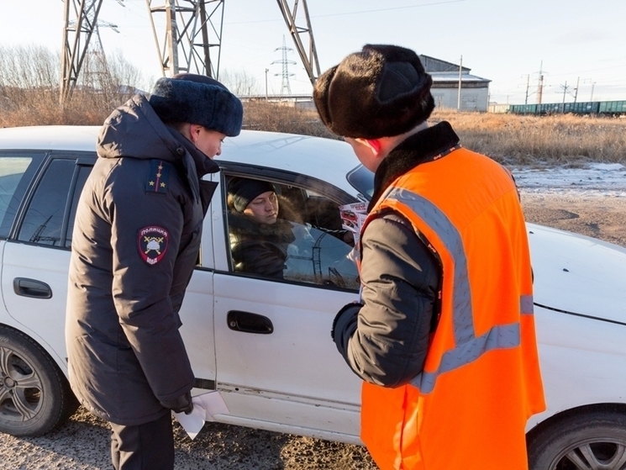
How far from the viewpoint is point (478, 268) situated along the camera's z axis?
44.2 inches

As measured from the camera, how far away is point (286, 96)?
19.7 metres

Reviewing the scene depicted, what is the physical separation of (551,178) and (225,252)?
9629mm

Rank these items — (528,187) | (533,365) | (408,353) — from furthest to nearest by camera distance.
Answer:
(528,187) → (533,365) → (408,353)

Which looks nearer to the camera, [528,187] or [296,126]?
[528,187]

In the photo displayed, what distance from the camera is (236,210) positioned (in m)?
2.34

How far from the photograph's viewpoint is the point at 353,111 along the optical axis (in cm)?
115

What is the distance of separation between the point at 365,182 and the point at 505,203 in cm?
125

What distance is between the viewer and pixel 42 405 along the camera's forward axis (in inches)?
104

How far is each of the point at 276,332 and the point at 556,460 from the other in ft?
4.21

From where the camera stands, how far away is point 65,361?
248 cm

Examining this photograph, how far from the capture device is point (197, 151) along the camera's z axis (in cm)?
164

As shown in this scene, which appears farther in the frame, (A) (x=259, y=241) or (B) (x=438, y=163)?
(A) (x=259, y=241)

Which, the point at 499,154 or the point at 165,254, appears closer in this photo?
the point at 165,254

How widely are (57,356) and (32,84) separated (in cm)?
2094

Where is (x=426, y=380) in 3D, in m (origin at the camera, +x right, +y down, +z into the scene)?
(0.29, 0.37, 1.20)

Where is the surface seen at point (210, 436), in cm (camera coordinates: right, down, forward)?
(-59, 116, 273)

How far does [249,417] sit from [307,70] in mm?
15598

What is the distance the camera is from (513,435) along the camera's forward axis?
4.17 ft

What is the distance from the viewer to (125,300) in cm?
148

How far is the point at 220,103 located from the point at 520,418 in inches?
53.6

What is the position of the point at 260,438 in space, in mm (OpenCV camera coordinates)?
(-302, 1160, 2707)

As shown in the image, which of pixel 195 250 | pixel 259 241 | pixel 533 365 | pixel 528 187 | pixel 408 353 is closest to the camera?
pixel 408 353
